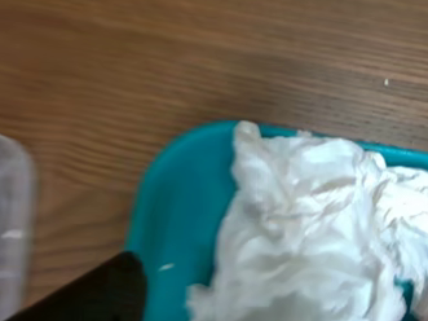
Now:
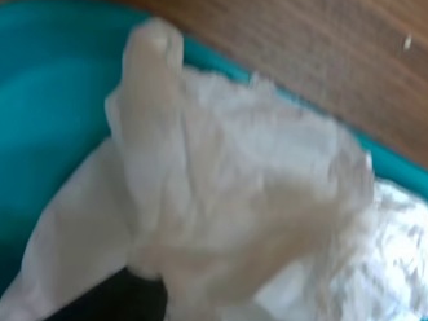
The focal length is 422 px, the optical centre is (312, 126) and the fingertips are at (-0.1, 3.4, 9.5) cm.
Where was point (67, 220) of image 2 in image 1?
[229, 233]
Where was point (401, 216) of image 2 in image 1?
[412, 182]
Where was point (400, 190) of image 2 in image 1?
[408, 168]
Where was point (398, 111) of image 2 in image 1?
[396, 122]
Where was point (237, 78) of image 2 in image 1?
[288, 135]
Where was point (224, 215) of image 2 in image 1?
[299, 196]
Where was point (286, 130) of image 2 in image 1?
[319, 150]
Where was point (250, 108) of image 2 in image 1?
[298, 146]
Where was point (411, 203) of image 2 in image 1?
[417, 173]
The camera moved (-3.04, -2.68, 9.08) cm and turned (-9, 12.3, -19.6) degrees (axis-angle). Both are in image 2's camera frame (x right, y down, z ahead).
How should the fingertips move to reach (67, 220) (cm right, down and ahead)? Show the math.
In image 1: (229, 233)
Lens distortion: small
With the camera's turn undone = (229, 233) rotated by (9, -12.3, 19.6) degrees = (111, 120)
Parallax in y = 120 - 220 = -100 px
Pixels from centre = 120 - 126 = -6 px
Depth = (focal length * move down - pixels from centre * move ahead) / parallax = (422 * (-2.68) - (-6) * 9.08) / (-100) = (-1130.96 - (-54.48)) / (-100) = -1076.48 / (-100) = 10.8 cm
Right of the camera = (x - centre x) * depth / focal length = (67 - 312) * 10.8 / 422 = -6.3 cm
Down from the camera = (y - centre y) * depth / focal length = (220 - 126) * 10.8 / 422 = 2.4 cm
Offset = (right, down, depth) - fingertips = (-6.3, 2.4, 10.8) - (-0.1, 3.4, 9.5) = (-6.2, -1.0, 1.3) cm
Between the fingers? no
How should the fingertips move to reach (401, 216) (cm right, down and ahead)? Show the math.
In image 1: (412, 182)
Lens distortion: small
With the camera's turn undone = (412, 182) rotated by (9, -12.3, 19.6) degrees = (308, 130)
Parallax in x = 308 - 401 = -93 px
Pixels from centre = 308 - 312 = -4 px
Depth = (focal length * move right - pixels from centre * move ahead) / parallax = (422 * (-3.04) - (-4) * 9.08) / (-93) = (-1282.88 - (-36.32)) / (-93) = -1246.56 / (-93) = 13.4 cm
Right of the camera = (x - centre x) * depth / focal length = (401 - 312) * 13.4 / 422 = 2.8 cm
Down from the camera = (y - centre y) * depth / focal length = (216 - 126) * 13.4 / 422 = 2.9 cm
Offset = (right, down, depth) - fingertips = (2.8, 2.9, 13.4) - (-0.1, 3.4, 9.5) = (2.9, -0.5, 3.9) cm
Between the fingers? no
